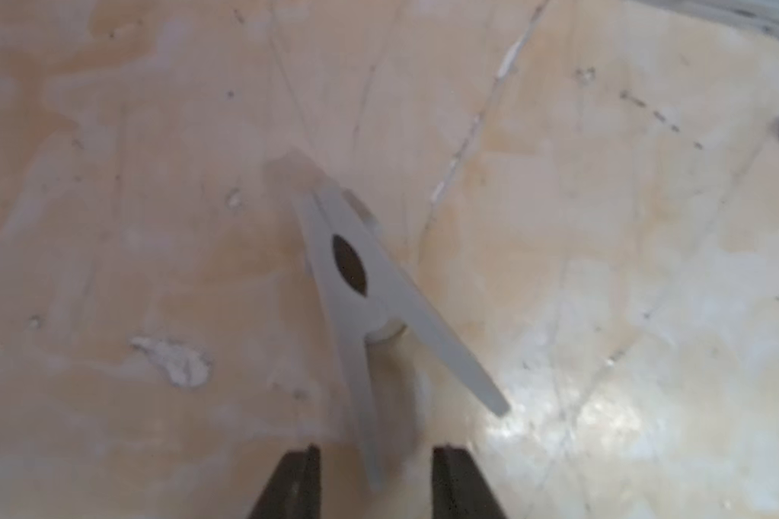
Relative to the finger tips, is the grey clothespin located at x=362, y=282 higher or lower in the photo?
Higher.
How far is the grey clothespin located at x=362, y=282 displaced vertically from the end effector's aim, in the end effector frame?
Up 2.4 centimetres.
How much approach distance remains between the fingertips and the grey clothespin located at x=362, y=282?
About 2.3 centimetres.
